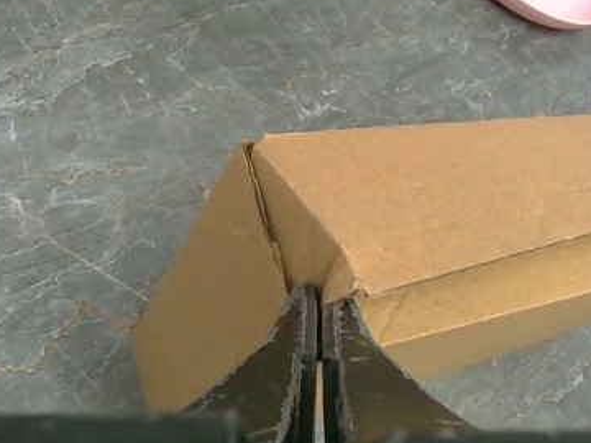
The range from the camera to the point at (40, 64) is 0.360 m.
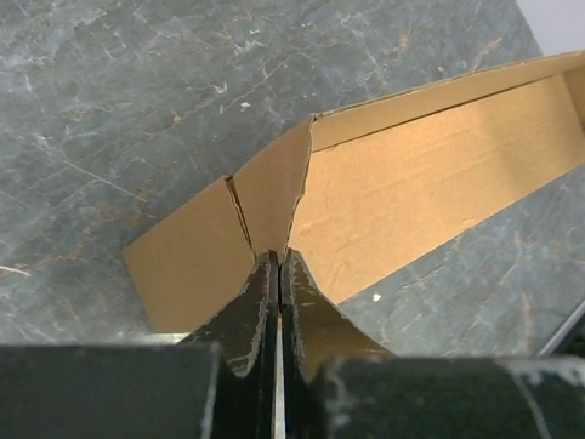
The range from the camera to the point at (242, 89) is 0.403 m.
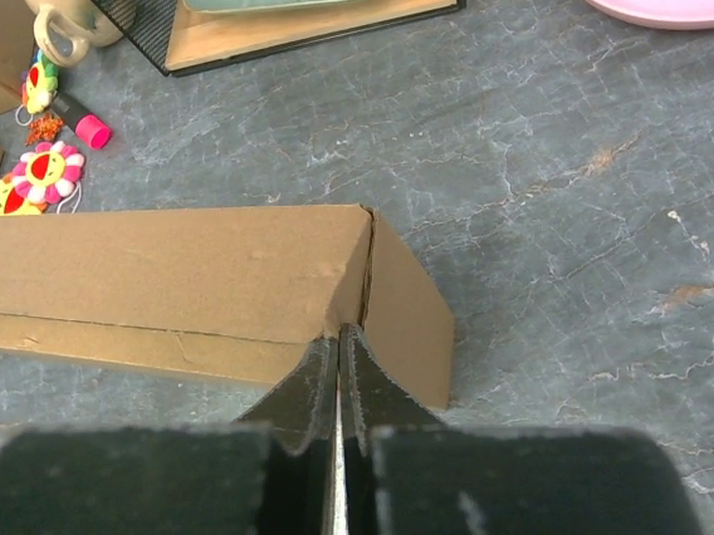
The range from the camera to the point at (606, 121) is 0.334 m.
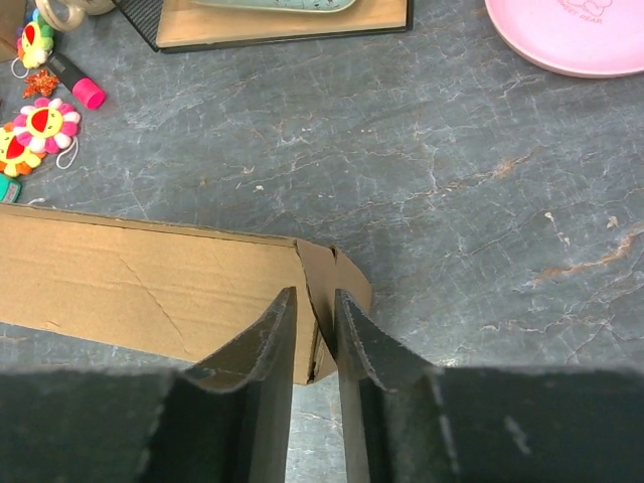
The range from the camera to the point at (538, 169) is 0.343 m.
